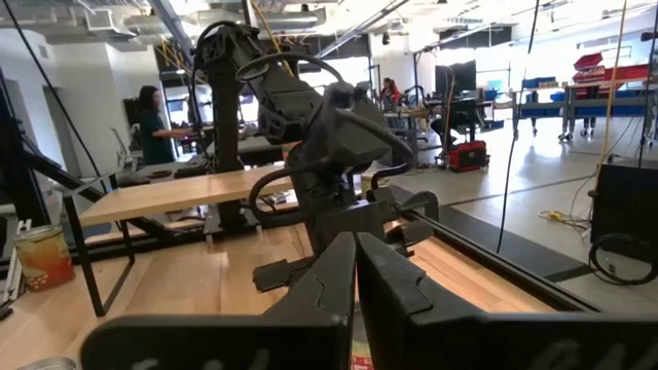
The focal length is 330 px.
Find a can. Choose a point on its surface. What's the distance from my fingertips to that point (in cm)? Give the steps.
Where the fingertips would meet: at (359, 244), depth: about 10.9 cm
Can: at (42, 248), depth: about 55.9 cm
Ahead = object depth - fingertip depth = 55.9 - 10.9 = 45.0 cm
Right of the fingertips: about -49.2 cm
Down from the fingertips: about 8.4 cm
Straight-line distance = sqrt(ahead^2 + right^2 + down^2) = sqrt(45.0^2 + (-49.2)^2 + 8.4^2) = 67.2 cm
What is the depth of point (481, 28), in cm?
486.8
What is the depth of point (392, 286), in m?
0.07
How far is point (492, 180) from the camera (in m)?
4.02
